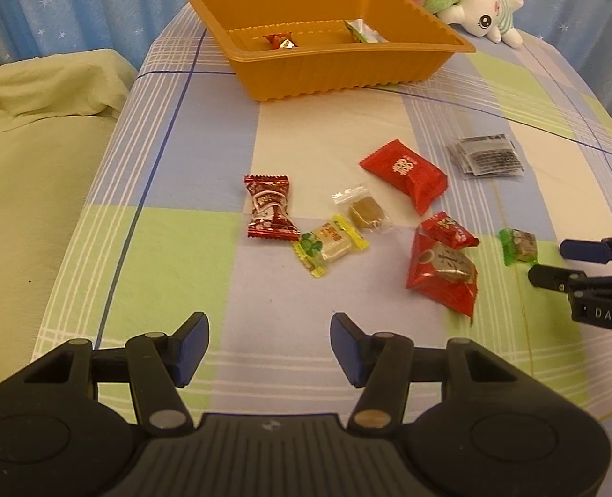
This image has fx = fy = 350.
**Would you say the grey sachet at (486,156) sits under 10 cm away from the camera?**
no

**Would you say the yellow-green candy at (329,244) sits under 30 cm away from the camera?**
yes

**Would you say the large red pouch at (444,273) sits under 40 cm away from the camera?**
yes

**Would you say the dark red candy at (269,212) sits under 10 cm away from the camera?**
no

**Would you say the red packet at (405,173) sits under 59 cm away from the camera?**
yes

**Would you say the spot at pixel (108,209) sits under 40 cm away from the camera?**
yes

